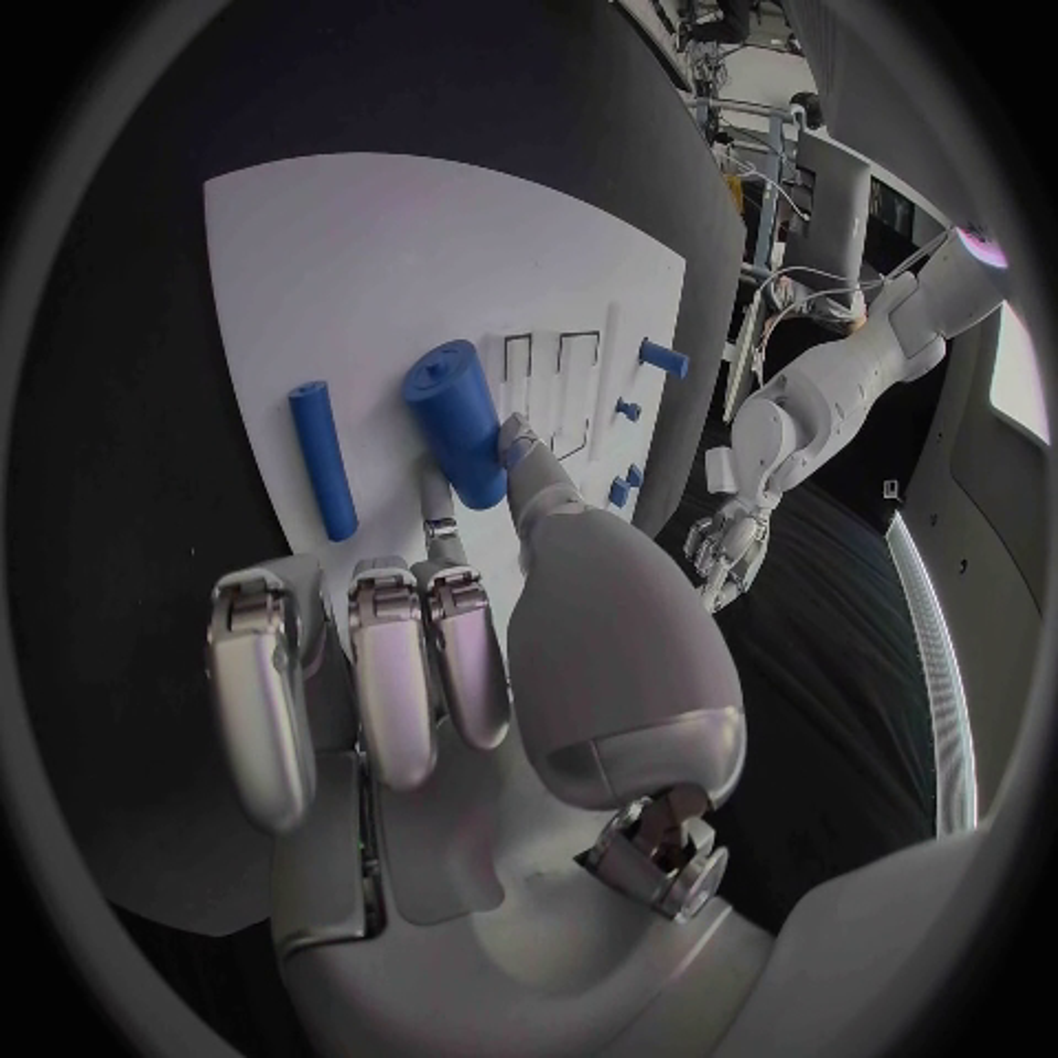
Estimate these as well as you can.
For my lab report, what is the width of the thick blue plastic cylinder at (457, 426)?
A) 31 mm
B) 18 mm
A) 31 mm
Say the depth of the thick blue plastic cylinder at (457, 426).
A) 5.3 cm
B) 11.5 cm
B) 11.5 cm
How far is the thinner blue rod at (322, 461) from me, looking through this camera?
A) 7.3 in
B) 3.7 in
B) 3.7 in
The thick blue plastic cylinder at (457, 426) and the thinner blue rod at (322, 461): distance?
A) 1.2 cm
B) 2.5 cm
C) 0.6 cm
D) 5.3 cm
D) 5.3 cm
